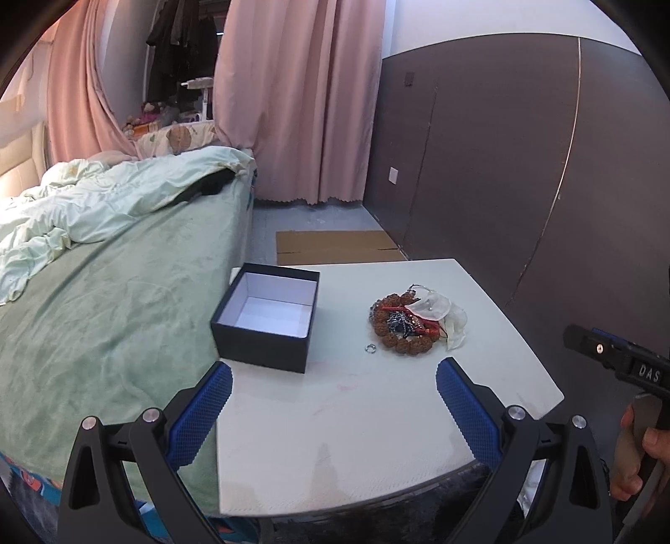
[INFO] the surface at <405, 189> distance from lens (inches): 52.8
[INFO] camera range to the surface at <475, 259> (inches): 35.0
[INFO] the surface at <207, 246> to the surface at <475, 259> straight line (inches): 35.6
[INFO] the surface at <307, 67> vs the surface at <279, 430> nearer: surface at <279, 430>
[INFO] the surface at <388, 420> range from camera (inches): 9.6
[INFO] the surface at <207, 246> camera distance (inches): 19.1
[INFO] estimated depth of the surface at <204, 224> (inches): 22.2
